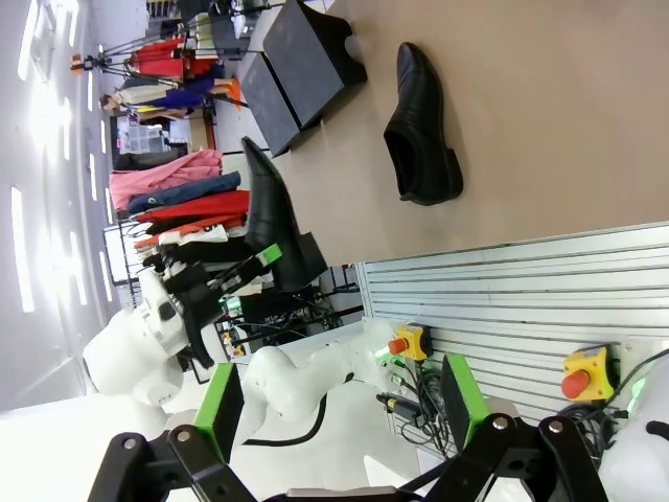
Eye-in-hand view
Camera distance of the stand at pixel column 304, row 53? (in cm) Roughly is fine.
The distance between the lens and the stand at pixel column 304, row 53 is 73 centimeters.
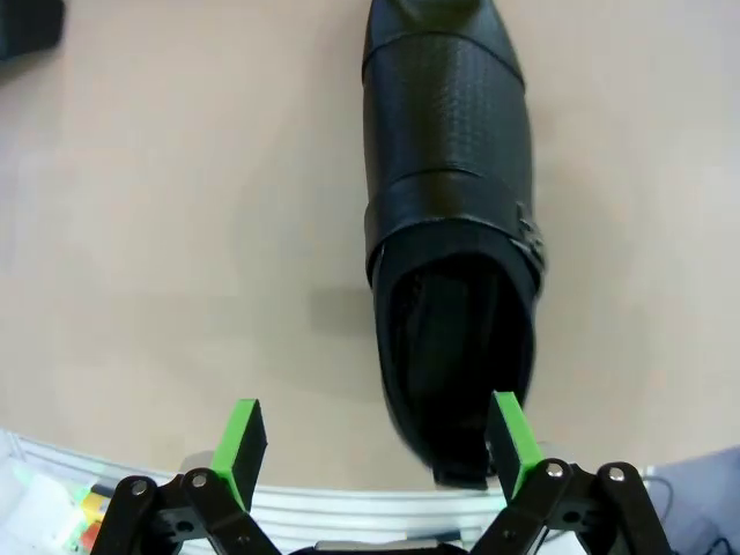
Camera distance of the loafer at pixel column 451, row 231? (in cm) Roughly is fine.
The distance between the lens and the loafer at pixel column 451, row 231 is 14 centimeters.
